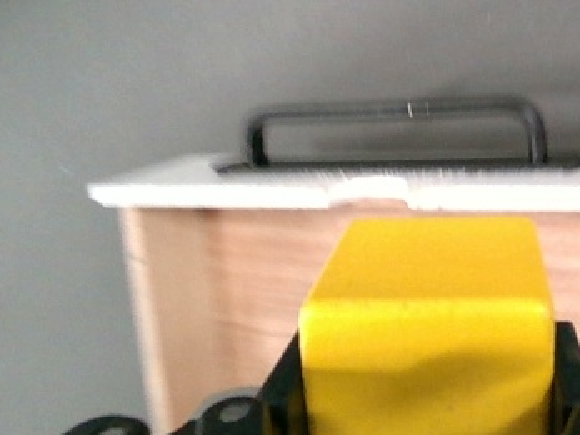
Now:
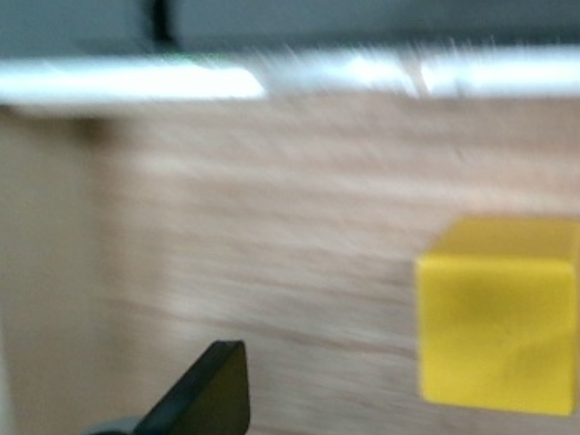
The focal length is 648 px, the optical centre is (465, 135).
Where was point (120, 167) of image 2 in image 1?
[230, 234]
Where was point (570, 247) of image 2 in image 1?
[512, 293]
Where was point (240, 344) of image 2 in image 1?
on the gripper
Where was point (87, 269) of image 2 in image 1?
[208, 301]
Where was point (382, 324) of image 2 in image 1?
hidden
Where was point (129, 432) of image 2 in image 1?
on the gripper
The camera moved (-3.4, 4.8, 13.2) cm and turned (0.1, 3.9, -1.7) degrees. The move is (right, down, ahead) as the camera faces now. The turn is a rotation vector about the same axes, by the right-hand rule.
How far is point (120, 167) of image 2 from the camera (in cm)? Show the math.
In image 1: (230, 234)
Lens distortion: small
Without the rotation = (230, 234) rotated by (-0.1, -3.9, 1.7) degrees = (176, 230)
Disparity in y = 230 - 167 = 63 px
Pixels from centre = 230 - 135 = 95 px
Depth = (focal length * move down - pixels from centre * move ahead) / disparity = (648 * 4.8 - 95 * 13.2) / 63 = (3110.4 - 1254) / 63 = 1856.4 / 63 = 29.5 cm
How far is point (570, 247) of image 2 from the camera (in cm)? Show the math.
In image 1: (512, 293)
Lens distortion: small
Without the rotation = (512, 293) rotated by (-0.1, -3.9, 1.7) degrees = (463, 294)
Disparity in x = 463 - 570 = -107 px
Pixels from centre = 463 - 465 = -2 px
Depth = (focal length * move right - pixels from centre * move ahead) / disparity = (648 * (-3.4) - (-2) * 13.2) / (-107) = (-2203.2 - (-26.4)) / (-107) = -2176.8 / (-107) = 20.3 cm
